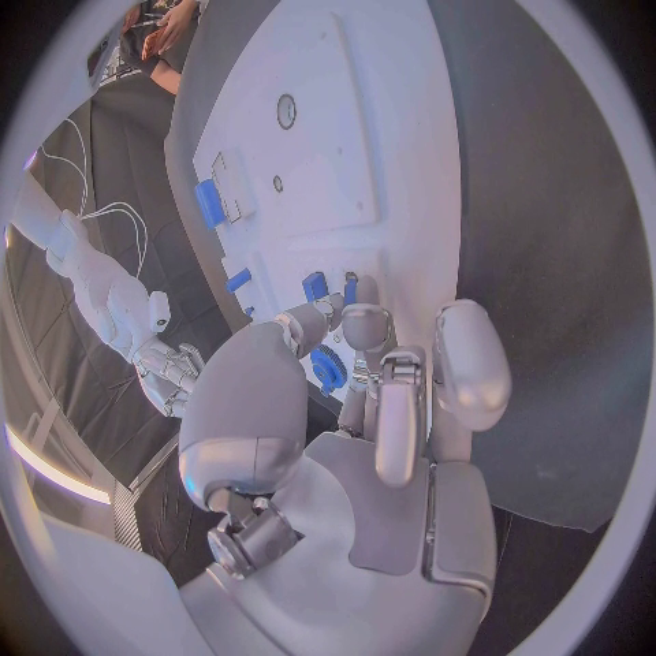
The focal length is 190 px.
Does the camera see pixel 397,226 from a shorter distance than pixel 194,156?
Yep.
what depth is pixel 340,268 at
Give it in millimetres. A rough figure will do.
~148 millimeters.
From the camera, how far is pixel 321,142 in millimetres? A rough figure will do.
~99 millimeters.
Guess how far pixel 416,313 is from the lens. Give it in millimetres. A rough figure will do.
~131 millimeters.
Estimate the distance from the camera to pixel 373,276. Give it in millimetres. A rough figure will do.
~130 millimeters.
